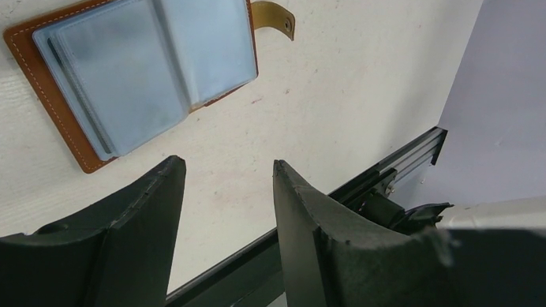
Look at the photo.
The side offset from the fingertips to the card holder seen at 134,59 works out to 6.1 cm to the left.
Along where the gripper points, the separation between its tips and the card holder seen at 134,59 is 8.5 cm.
